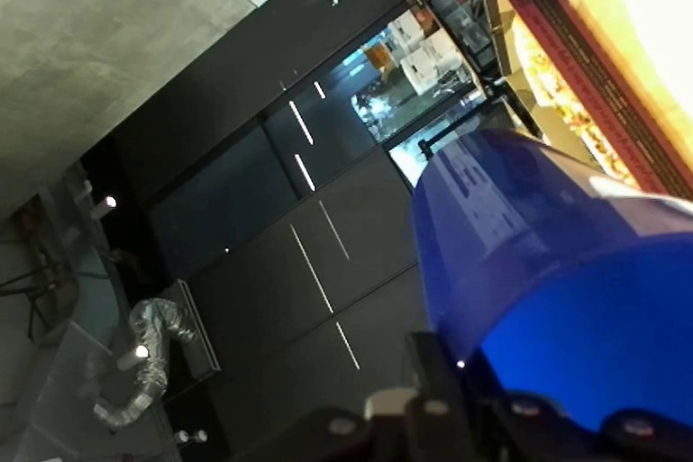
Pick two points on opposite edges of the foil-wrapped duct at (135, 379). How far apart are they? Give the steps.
Physical size ~ 112.6 cm
Endpoints: (111, 427), (174, 302)
Size in the image = sqrt((174 - 111)**2 + (427 - 302)**2) = 140 px
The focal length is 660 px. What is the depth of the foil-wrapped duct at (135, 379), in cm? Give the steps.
Depth = focal length * physical size / size in the image = 660 * 112.6 / 140 = 530.8 cm
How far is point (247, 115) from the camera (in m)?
5.773
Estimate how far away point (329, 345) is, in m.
5.736
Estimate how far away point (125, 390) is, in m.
5.108
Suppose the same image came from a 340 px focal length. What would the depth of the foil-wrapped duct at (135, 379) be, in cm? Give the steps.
Depth = focal length * physical size / size in the image = 340 * 112.6 / 140 = 273.5 cm
